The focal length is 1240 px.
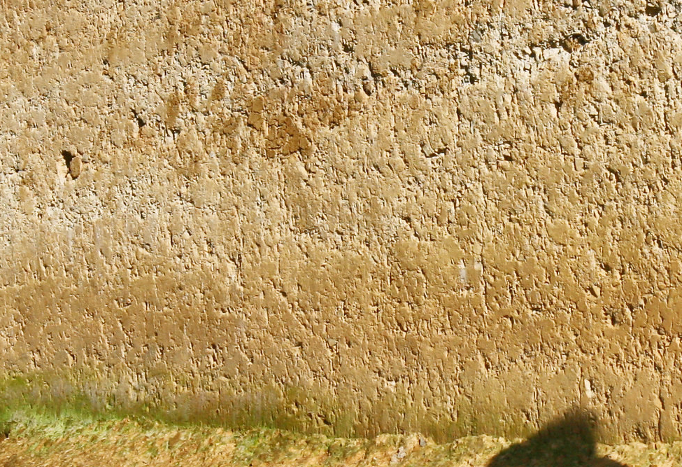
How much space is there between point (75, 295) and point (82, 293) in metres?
0.05

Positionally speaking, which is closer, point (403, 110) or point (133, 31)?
point (403, 110)

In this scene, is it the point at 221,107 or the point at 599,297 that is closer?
the point at 599,297

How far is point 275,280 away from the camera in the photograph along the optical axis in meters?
4.56

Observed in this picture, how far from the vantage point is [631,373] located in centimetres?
355

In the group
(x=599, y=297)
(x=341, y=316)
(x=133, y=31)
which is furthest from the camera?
(x=133, y=31)

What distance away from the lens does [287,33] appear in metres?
4.56

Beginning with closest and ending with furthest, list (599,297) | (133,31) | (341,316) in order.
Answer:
(599,297) → (341,316) → (133,31)

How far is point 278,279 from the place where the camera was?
4.55 m

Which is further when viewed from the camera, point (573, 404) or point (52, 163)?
point (52, 163)

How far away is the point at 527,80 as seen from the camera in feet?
12.5

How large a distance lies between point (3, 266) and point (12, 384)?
53 cm

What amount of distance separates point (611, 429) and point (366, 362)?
38.6 inches

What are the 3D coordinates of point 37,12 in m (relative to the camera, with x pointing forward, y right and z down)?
(5.60, -1.34, -0.98)

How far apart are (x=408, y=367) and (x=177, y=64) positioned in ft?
5.39

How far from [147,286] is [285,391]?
0.88 metres

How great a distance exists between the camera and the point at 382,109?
4.23m

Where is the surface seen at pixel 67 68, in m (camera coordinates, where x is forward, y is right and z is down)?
(5.44, -1.18, -0.71)

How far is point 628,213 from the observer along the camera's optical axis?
3554 mm

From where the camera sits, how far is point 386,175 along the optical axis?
13.8 feet

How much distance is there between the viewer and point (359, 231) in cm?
428

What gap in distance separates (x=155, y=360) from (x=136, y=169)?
0.78m

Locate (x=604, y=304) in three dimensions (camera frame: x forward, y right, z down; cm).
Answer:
(362, 78, 21)
